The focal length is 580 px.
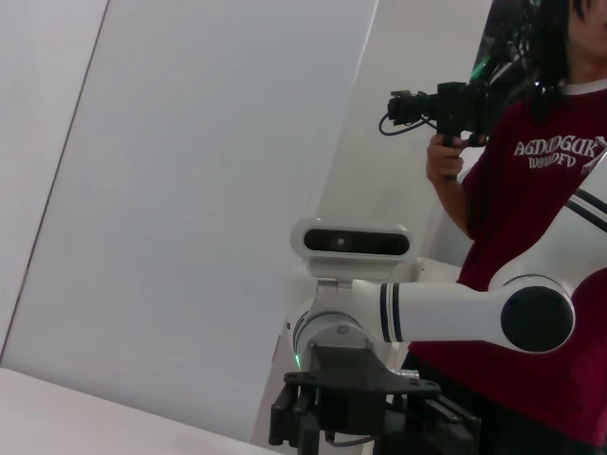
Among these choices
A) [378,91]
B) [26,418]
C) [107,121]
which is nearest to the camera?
[26,418]

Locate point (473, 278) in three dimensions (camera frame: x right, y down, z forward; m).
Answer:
(0.345, 0.094, 1.137)

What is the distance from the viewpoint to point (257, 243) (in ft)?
2.901

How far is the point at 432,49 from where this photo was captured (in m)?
1.983

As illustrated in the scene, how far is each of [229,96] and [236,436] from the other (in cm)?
51.5

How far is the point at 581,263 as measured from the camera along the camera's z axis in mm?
589

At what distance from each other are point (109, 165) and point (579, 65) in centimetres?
85.3

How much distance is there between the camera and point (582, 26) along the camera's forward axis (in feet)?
3.445

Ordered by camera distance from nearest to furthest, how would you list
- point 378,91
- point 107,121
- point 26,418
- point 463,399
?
point 26,418
point 107,121
point 463,399
point 378,91

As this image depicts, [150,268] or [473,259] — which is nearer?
[150,268]

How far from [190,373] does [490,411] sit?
20.99 inches

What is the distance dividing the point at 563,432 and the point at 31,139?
2.995 feet

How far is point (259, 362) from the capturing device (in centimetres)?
88.3

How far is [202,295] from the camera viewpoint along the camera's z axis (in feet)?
2.882

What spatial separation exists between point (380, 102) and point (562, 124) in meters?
0.948

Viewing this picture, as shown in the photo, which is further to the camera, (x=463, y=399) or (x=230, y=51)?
(x=463, y=399)

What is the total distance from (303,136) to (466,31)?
1.347 metres

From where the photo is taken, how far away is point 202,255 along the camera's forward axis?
878 millimetres

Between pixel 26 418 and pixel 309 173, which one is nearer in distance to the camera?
pixel 26 418

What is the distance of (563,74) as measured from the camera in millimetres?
1106

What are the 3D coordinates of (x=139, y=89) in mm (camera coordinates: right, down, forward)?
(-235, -211, 869)

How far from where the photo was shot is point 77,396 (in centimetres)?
85.1

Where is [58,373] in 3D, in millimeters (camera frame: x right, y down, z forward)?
(-361, 218, 881)
